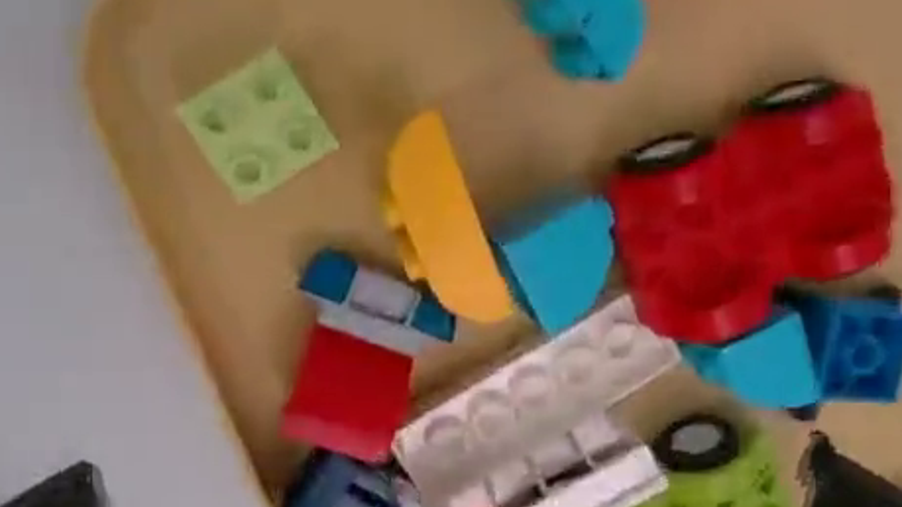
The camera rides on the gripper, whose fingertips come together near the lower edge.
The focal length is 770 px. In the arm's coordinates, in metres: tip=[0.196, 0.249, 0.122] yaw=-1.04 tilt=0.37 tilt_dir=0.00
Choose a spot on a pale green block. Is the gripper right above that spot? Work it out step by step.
Pale green block: at (258, 126)
Going straight down, the gripper lands at: (369, 271)
Offset right in the picture ≈ -0.030 m
Offset up in the picture ≈ 0.044 m
Picture right, in the arm's axes = (cos(yaw), sin(yaw)) = (cos(-1.04), sin(-1.04)) = (0.506, -0.862)
Picture up, in the arm's axes = (-sin(yaw), cos(yaw)) = (0.862, 0.506)
Move = offset right · picture right + offset up · picture up = -0.030 · (0.506, -0.862) + 0.044 · (0.862, 0.506) = (0.023, 0.048) m
Goal = tip + move = (0.196, 0.249) + (0.023, 0.048) = (0.219, 0.297) m
Distance to move = √(0.023² + 0.048²) = 0.053 m
Lined up (within 0.02 m)? 0.053 ≥ 0.02, so no
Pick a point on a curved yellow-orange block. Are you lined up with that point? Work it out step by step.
Curved yellow-orange block: at (443, 217)
Going straight down, the gripper lands at: (369, 271)
Offset right in the picture ≈ 0.019 m
Offset up in the picture ≈ 0.019 m
Picture right, in the arm's axes = (cos(yaw), sin(yaw)) = (cos(-1.04), sin(-1.04)) = (0.506, -0.862)
Picture up, in the arm's axes = (-sin(yaw), cos(yaw)) = (0.862, 0.506)
Move = offset right · picture right + offset up · picture up = 0.019 · (0.506, -0.862) + 0.019 · (0.862, 0.506) = (0.026, -0.007) m
Goal = tip + move = (0.196, 0.249) + (0.026, -0.007) = (0.222, 0.242) m
Distance to move = √(0.026² + (-0.007)²) = 0.027 m
Lined up (within 0.02 m)? 0.027 ≥ 0.02, so no
